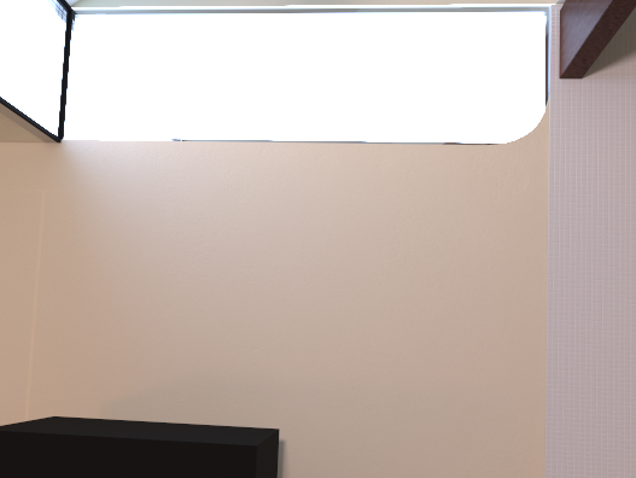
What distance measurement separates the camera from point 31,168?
451cm

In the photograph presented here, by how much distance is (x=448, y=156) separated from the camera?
14.5 feet

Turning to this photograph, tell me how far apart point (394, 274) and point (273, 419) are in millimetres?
761

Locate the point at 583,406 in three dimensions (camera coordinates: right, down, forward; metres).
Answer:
(1.02, 0.65, 4.27)

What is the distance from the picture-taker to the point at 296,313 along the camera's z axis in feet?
14.3

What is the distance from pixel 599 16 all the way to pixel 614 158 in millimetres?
851

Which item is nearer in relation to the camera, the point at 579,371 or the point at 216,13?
the point at 579,371

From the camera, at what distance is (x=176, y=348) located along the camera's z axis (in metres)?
4.37

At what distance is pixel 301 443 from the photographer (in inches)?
170

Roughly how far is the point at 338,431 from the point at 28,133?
1.76m

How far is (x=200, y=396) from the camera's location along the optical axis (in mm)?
4349

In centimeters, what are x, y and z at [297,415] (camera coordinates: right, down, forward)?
(-8, 71, 432)

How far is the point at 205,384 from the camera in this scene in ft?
14.3

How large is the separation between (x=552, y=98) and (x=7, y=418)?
2595 millimetres

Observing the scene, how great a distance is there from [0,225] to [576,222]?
237 cm

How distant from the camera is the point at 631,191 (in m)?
4.37

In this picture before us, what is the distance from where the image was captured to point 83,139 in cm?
453

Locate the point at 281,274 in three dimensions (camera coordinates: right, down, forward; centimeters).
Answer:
(-15, 15, 439)

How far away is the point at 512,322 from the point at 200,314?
124cm

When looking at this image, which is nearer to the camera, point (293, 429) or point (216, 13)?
point (293, 429)
